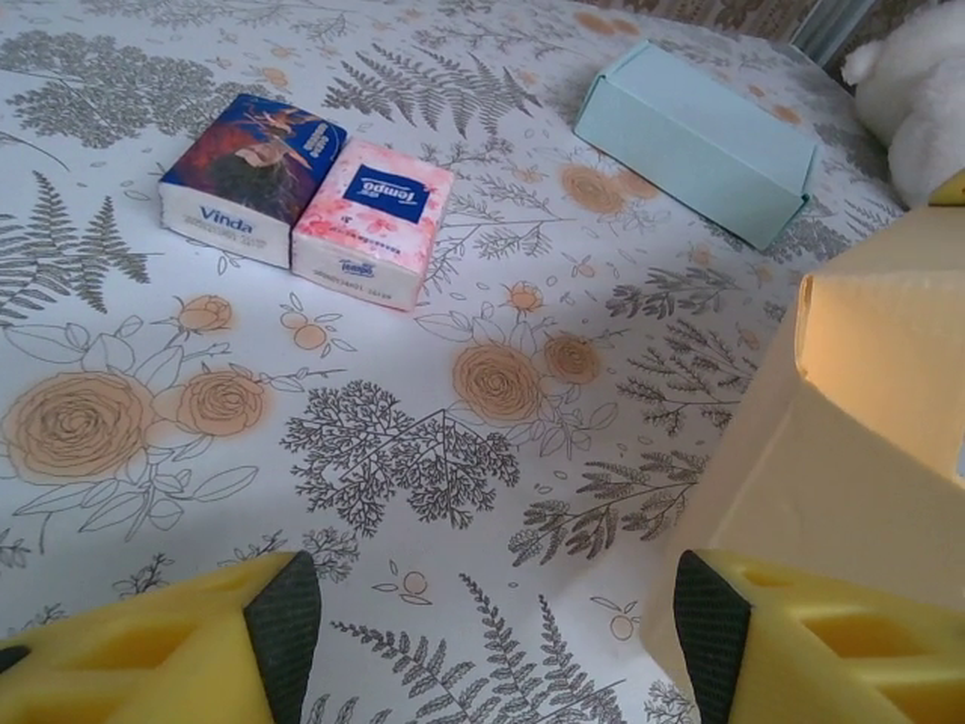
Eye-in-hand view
One statement says the paper box at (845, 454) is right of the image centre; another says it is left. Which should be rejected, the second or the first?
the second
In normalised coordinates running from -1 at the left edge to +1 at the right edge, is the paper box at (845, 454)'s horizontal coordinate negative or positive?
positive
